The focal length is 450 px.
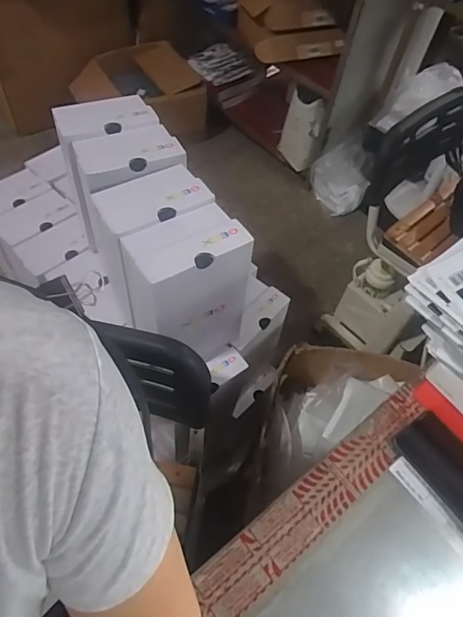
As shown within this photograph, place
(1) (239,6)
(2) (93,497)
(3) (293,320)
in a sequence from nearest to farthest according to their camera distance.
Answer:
(2) (93,497)
(3) (293,320)
(1) (239,6)

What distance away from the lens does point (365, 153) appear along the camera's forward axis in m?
1.782

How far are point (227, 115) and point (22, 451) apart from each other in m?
2.143

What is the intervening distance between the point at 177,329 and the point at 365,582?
16.28 inches

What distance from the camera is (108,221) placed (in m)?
0.645

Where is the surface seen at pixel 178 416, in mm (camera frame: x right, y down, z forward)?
(-78, 160, 663)

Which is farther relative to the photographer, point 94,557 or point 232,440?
point 232,440

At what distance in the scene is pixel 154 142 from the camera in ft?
2.478

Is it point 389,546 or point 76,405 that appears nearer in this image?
point 76,405

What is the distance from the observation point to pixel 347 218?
1785 mm

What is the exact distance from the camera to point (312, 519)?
51.1 centimetres

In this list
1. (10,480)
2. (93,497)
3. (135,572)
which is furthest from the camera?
(135,572)

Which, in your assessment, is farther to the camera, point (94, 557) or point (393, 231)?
point (393, 231)

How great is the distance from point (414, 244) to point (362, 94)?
0.871 m

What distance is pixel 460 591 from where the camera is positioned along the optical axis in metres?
0.484

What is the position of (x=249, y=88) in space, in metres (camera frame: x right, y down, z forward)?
(0.078, -0.978, 1.995)

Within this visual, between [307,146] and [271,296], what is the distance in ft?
3.317

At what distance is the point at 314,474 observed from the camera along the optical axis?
1.768ft

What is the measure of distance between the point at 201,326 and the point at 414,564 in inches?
16.85

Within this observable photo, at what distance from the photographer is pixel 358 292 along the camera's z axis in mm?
1293

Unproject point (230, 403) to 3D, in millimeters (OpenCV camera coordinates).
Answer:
(-2, 215, 1015)

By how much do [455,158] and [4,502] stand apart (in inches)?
48.91

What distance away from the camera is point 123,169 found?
71.5 cm
